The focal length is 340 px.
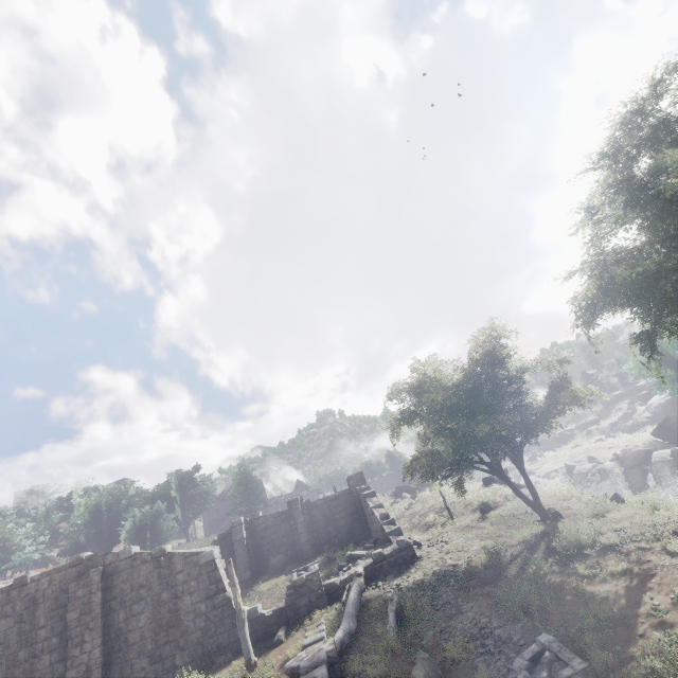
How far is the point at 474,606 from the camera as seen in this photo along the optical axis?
36.2ft

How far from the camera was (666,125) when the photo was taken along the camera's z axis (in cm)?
994

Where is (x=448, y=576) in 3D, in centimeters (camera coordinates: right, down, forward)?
(448, 971, 1384)

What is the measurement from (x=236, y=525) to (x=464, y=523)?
15384 mm

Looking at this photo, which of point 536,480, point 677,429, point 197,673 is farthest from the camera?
point 536,480

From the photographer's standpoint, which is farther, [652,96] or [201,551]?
[201,551]

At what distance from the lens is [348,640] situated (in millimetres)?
11773

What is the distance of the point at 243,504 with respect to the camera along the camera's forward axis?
40188 millimetres

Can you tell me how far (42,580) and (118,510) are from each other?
4206 cm

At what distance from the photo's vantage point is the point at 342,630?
11969mm

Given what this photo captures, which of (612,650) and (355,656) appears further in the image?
(355,656)

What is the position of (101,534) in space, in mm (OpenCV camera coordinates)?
(-33543, 27567, 47812)

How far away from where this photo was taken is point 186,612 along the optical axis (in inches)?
595

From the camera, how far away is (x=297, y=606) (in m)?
15.1

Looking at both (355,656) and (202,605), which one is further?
(202,605)

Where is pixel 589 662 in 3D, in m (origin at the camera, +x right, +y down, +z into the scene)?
(5.37, 6.94, 7.27)

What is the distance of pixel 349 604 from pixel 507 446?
9.28m

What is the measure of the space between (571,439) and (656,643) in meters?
85.0

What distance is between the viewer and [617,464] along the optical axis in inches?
1676

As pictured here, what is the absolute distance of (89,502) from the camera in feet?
158

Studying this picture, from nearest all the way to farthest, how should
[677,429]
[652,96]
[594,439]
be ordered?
[652,96]
[677,429]
[594,439]

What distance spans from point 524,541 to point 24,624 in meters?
21.8

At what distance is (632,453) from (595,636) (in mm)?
43464
